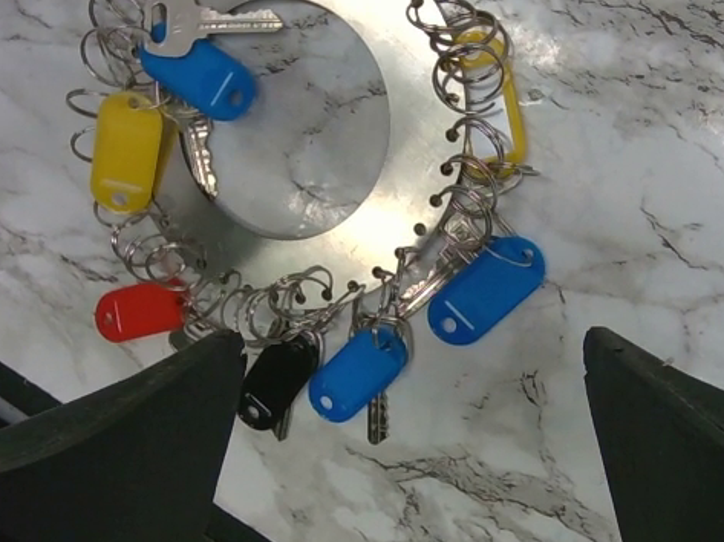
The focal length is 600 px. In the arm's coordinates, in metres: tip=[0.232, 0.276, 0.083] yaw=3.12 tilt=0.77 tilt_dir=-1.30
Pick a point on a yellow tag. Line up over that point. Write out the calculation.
Yellow tag: at (129, 121)
Going straight down, the gripper lands at: (465, 293)
Offset right in the image ≈ -0.124 m
Offset up in the image ≈ 0.061 m
Image right, in the arm's axes = (cos(yaw), sin(yaw)) = (cos(3.12), sin(3.12)) = (-1.000, 0.022)
Image up, in the arm's axes = (-sin(yaw), cos(yaw)) = (-0.022, -1.000)
Move = offset right × image right + offset up × image up = -0.124 × (-1.000, 0.022) + 0.061 × (-0.022, -1.000) = (0.123, -0.064) m
Goal = tip + move = (0.232, 0.276) + (0.123, -0.064) = (0.355, 0.212) m
Distance to move = √(0.123² + (-0.064)²) = 0.139 m
Lined up before moving (within 0.02 m)? 0.139 ≥ 0.02, so no
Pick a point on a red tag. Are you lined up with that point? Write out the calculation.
Red tag: at (143, 310)
Going straight down, the gripper lands at: (465, 293)
Offset right in the image ≈ -0.137 m
Offset up in the image ≈ -0.013 m
Image right, in the arm's axes = (cos(yaw), sin(yaw)) = (cos(3.12), sin(3.12)) = (-1.000, 0.022)
Image up, in the arm's axes = (-sin(yaw), cos(yaw)) = (-0.022, -1.000)
Move = offset right × image right + offset up × image up = -0.137 × (-1.000, 0.022) + (-0.013) × (-0.022, -1.000) = (0.137, 0.010) m
Goal = tip + move = (0.232, 0.276) + (0.137, 0.010) = (0.369, 0.286) m
Distance to move = √(0.137² + 0.010²) = 0.137 m
Lined up (within 0.02 m)? 0.137 ≥ 0.02, so no
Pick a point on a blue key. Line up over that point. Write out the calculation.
Blue key: at (207, 77)
Going straight down, the gripper lands at: (465, 293)
Offset right in the image ≈ -0.093 m
Offset up in the image ≈ 0.077 m
Image right, in the arm's axes = (cos(yaw), sin(yaw)) = (cos(3.12), sin(3.12)) = (-1.000, 0.022)
Image up, in the arm's axes = (-sin(yaw), cos(yaw)) = (-0.022, -1.000)
Move = offset right × image right + offset up × image up = -0.093 × (-1.000, 0.022) + 0.077 × (-0.022, -1.000) = (0.091, -0.079) m
Goal = tip + move = (0.232, 0.276) + (0.091, -0.079) = (0.323, 0.197) m
Distance to move = √(0.091² + (-0.079)²) = 0.121 m
Lined up before moving (within 0.02 m)? 0.121 ≥ 0.02, so no
